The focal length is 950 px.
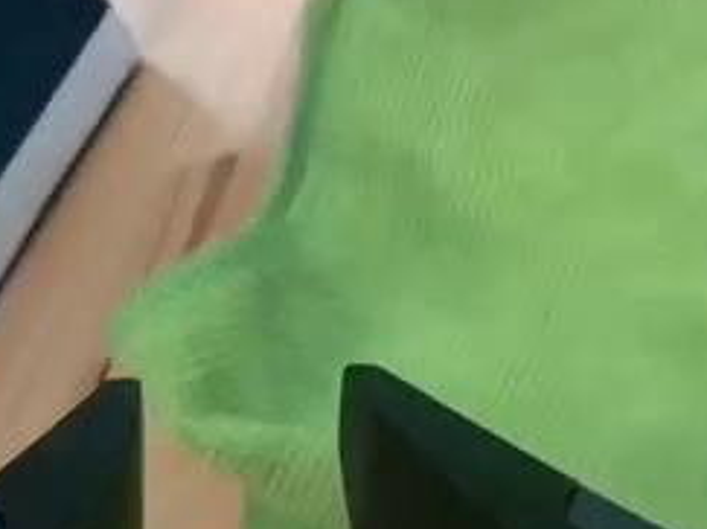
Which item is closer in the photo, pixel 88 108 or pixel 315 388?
pixel 315 388

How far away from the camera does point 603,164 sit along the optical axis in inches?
7.78

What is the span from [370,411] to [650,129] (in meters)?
0.120

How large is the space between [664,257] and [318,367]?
0.214 ft

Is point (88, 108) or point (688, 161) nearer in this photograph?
point (688, 161)

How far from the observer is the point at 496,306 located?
190 mm

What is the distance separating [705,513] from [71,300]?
19.2 cm

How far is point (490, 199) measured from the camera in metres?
0.203

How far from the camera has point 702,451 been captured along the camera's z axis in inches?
6.24

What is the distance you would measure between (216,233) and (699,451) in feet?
0.470

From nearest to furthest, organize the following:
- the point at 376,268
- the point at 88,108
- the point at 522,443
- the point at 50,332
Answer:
1. the point at 522,443
2. the point at 376,268
3. the point at 50,332
4. the point at 88,108

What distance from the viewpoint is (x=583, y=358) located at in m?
0.177

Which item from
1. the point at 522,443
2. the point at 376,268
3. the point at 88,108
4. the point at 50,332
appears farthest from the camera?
the point at 88,108

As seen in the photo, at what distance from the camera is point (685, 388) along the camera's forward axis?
0.544ft

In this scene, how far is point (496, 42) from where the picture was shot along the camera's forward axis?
0.218 m

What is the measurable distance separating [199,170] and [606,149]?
0.132m

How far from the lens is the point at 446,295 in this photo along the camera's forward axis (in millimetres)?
196

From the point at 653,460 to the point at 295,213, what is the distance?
0.091 metres

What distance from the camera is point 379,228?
208mm

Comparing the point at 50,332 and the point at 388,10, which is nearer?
the point at 388,10

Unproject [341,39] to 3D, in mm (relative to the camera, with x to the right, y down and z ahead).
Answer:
(-4, -54, 230)

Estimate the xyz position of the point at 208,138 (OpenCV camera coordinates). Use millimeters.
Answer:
(-46, -40, 296)

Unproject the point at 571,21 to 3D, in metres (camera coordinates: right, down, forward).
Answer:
(0.045, -0.052, 0.214)
